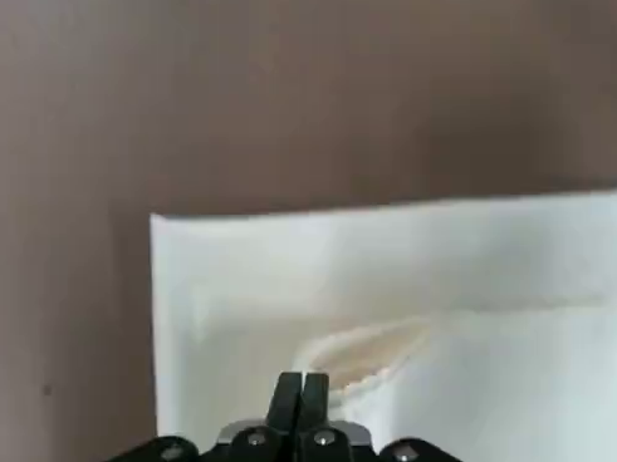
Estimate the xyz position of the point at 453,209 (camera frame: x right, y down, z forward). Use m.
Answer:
(0.067, -0.010, 0.222)

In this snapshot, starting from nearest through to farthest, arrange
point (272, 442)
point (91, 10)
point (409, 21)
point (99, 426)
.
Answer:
point (272, 442), point (99, 426), point (91, 10), point (409, 21)

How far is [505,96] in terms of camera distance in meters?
0.258

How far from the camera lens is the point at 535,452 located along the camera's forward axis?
0.226 meters

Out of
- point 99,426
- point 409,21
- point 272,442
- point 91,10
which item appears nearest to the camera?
point 272,442

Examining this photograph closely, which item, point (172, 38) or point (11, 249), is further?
point (172, 38)

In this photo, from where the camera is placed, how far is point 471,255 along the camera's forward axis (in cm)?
22.4

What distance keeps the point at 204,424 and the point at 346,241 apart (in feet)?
0.332

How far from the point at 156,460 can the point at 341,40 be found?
0.214m

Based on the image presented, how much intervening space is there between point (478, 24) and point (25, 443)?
0.978ft

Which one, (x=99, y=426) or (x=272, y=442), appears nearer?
(x=272, y=442)

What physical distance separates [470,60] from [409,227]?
0.106 metres

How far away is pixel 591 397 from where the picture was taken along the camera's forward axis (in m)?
0.232

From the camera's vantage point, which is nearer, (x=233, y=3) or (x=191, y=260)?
(x=191, y=260)

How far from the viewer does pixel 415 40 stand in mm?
255

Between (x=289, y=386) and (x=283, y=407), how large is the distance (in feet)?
0.046

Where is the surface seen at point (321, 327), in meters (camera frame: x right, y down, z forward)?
(0.006, 0.044, 0.221)

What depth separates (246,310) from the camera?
0.218 m

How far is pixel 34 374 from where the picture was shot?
213 mm

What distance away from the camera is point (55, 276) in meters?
0.219

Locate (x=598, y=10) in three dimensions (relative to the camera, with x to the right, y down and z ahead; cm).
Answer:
(16.6, -12.6, 27.1)

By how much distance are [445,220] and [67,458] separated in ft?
0.644

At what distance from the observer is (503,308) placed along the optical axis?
231 millimetres
